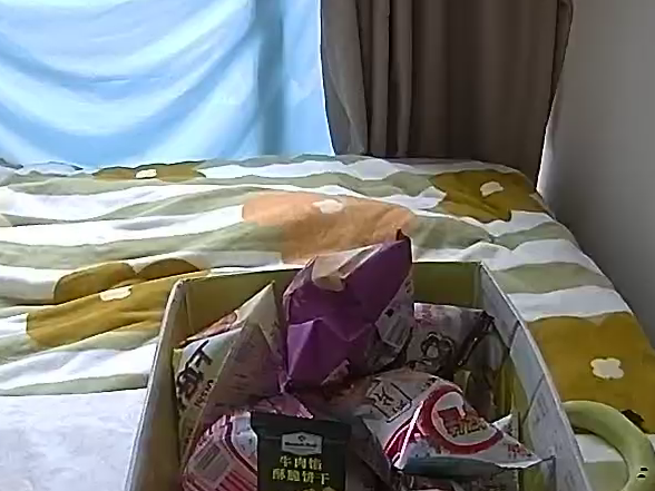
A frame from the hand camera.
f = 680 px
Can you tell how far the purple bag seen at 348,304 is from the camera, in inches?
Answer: 15.8 in.
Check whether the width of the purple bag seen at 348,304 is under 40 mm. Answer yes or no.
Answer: No.
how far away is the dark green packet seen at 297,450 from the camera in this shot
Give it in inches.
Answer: 13.7 in.
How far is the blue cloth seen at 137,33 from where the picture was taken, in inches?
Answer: 61.8 in.
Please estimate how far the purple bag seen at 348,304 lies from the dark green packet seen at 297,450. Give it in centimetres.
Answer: 9.9 cm.
